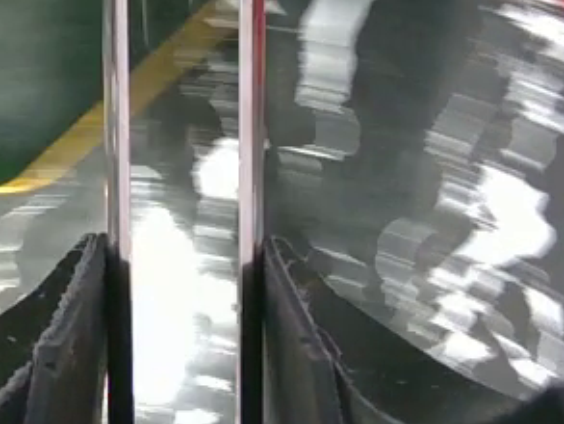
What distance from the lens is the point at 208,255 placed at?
1.074 feet

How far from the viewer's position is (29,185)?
302 millimetres

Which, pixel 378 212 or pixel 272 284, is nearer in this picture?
pixel 272 284

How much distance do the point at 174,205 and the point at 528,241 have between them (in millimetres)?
157

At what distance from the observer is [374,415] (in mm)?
67

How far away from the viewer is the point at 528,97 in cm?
32.7

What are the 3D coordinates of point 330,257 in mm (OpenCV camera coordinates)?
(20, 19, 336)

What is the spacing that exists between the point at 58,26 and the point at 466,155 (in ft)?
0.59

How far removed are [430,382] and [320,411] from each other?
1.2cm

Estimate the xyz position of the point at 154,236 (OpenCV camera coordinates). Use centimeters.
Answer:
(-5.5, 1.0, 32.0)

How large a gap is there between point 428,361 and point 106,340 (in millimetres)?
61

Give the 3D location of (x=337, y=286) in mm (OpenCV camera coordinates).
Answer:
(24, 32, 341)

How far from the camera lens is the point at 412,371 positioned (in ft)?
0.28

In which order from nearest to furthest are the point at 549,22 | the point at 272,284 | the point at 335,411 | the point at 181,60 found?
the point at 335,411, the point at 272,284, the point at 181,60, the point at 549,22

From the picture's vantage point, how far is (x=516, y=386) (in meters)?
0.37

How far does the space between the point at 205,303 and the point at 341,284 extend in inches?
2.39

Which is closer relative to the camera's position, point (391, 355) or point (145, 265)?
point (391, 355)

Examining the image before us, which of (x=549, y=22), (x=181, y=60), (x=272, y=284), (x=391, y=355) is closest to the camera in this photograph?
(x=391, y=355)

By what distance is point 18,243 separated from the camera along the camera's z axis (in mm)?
313

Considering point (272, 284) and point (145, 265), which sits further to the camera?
point (145, 265)

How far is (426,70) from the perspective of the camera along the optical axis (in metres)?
0.32

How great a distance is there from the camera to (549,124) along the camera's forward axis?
13.08 inches

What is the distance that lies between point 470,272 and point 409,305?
0.100 ft
